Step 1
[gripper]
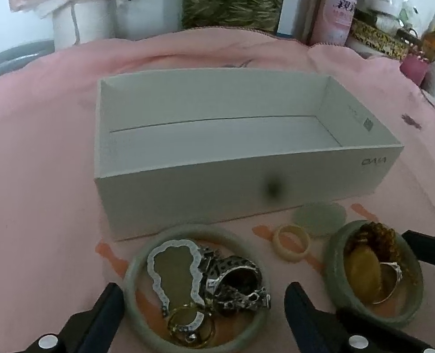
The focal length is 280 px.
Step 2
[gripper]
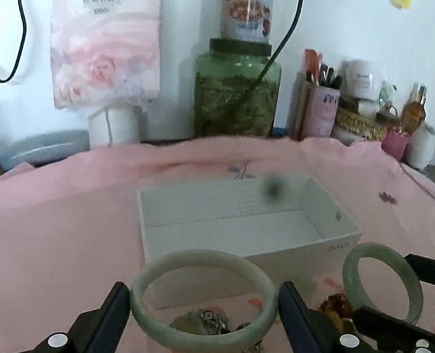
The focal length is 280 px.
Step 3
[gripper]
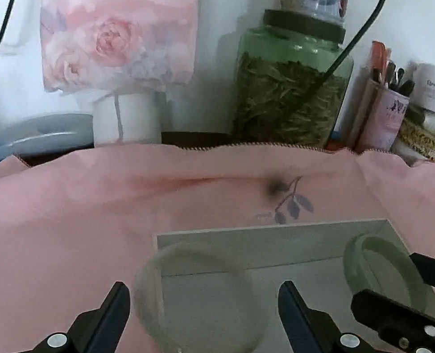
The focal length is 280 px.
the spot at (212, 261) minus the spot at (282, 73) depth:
-2.6 inches
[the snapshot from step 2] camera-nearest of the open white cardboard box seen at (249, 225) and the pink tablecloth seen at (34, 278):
the pink tablecloth
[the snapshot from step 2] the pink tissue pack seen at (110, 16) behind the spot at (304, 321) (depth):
6.7 inches
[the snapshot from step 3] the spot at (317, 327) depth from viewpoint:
3.0 inches
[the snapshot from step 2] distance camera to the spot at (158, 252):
9.1 inches
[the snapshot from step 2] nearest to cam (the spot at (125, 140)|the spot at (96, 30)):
the spot at (96, 30)
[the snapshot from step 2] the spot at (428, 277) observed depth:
5.8 inches
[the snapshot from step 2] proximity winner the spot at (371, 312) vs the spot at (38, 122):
the spot at (371, 312)
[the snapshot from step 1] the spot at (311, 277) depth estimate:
5.2 inches
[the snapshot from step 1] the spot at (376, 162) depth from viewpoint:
6.1 inches
